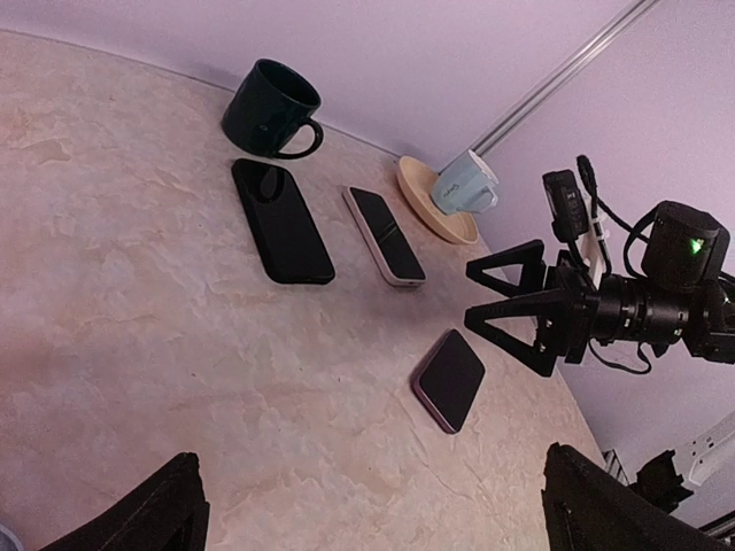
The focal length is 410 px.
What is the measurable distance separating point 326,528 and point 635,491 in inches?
20.26

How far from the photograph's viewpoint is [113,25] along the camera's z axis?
353 millimetres

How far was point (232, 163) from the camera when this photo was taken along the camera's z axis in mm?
399

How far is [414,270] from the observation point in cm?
50.5

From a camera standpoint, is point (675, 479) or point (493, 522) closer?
point (493, 522)

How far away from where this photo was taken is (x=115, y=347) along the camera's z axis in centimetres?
21.2

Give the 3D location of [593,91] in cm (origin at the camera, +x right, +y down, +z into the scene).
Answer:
(49.8, -41.1, 74.2)

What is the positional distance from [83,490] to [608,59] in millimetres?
1070

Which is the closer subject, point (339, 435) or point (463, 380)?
point (339, 435)

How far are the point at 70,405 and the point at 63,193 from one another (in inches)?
6.30

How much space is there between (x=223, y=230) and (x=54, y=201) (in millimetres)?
149

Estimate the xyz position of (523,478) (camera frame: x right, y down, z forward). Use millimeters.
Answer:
(184, 241, 419)

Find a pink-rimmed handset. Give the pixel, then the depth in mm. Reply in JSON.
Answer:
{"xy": [385, 235], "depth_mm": 507}

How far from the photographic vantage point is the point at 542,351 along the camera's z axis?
282 millimetres

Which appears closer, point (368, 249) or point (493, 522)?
point (493, 522)

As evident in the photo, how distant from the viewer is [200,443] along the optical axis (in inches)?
8.50

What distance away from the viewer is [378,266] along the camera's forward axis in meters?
0.476

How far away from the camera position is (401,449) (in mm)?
326
